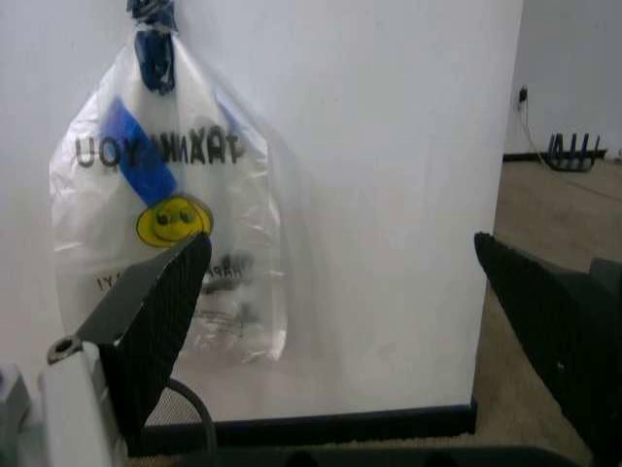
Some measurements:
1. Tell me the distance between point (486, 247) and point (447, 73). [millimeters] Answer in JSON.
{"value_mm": 413}
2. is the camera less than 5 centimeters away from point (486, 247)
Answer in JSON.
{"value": false}
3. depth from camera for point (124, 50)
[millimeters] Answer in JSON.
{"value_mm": 415}
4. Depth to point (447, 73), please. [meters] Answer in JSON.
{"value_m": 0.455}
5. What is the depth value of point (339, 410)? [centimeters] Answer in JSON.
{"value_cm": 58.3}
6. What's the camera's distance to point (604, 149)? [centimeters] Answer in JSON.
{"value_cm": 237.9}
